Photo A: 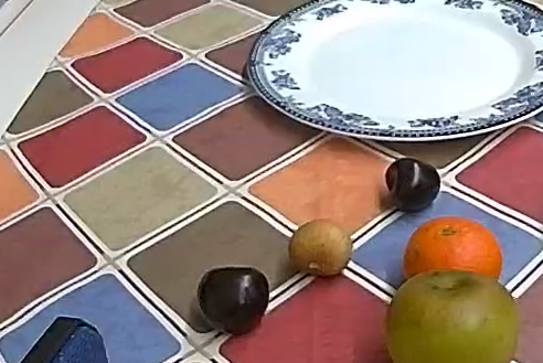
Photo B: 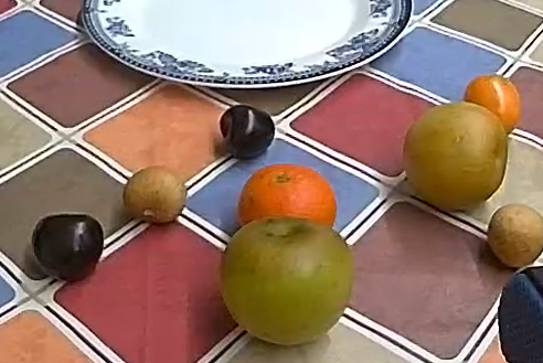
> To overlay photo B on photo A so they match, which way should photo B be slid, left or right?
Right
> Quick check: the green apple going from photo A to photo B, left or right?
Left
